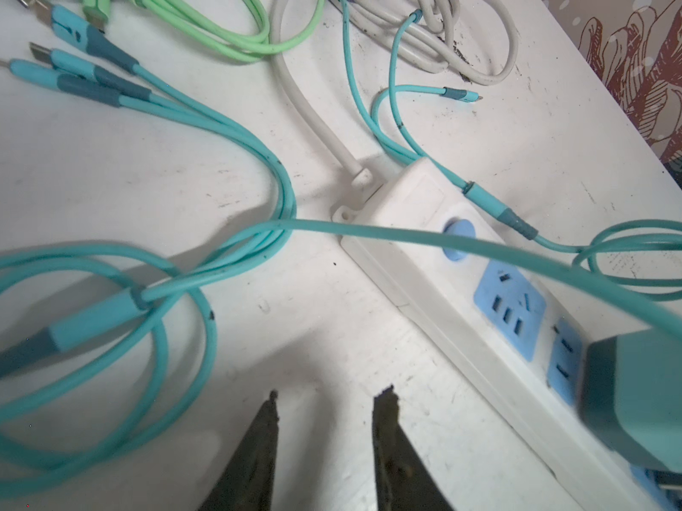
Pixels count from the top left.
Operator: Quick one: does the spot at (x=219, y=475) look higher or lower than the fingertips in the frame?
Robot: In the frame, the spot at (x=219, y=475) appears lower than the fingertips.
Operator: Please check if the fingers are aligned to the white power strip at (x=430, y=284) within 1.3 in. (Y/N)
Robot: N
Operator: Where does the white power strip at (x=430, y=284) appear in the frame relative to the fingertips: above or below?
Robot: In the frame, the white power strip at (x=430, y=284) is above the fingertips.
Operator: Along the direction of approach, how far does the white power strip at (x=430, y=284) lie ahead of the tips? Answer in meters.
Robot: The white power strip at (x=430, y=284) is 0.032 m ahead.
